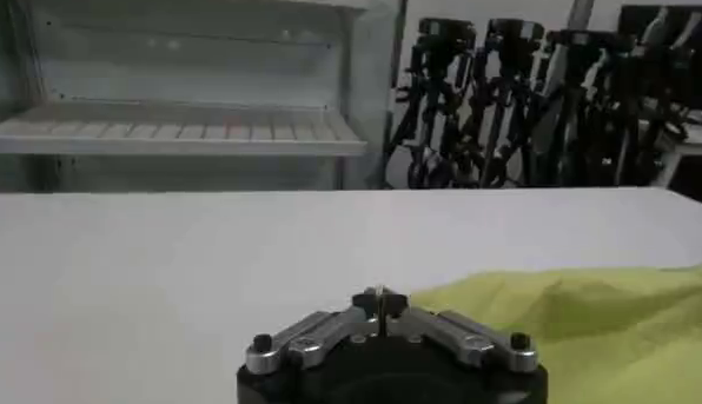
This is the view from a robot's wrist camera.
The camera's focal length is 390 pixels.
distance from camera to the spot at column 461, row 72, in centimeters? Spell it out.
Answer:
one hundred four centimetres
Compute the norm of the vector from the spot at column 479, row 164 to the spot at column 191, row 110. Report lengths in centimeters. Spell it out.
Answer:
ninety-two centimetres
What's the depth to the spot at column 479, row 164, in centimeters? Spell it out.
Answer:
one hundred twenty-eight centimetres
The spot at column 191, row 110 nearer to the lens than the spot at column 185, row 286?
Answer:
no
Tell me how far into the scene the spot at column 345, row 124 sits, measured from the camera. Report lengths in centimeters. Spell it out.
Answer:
one hundred eighteen centimetres
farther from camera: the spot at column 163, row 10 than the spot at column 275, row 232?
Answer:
yes
